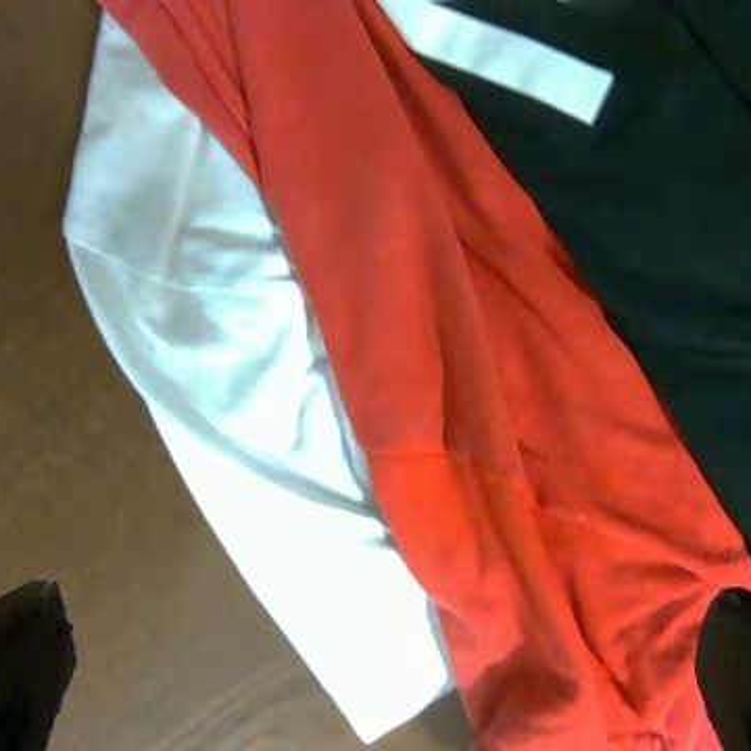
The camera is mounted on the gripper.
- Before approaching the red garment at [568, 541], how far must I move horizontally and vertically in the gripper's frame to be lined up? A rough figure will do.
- Shift 6 cm right and 7 cm down.
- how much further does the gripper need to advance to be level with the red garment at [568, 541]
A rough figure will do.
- That'd be 11 cm.
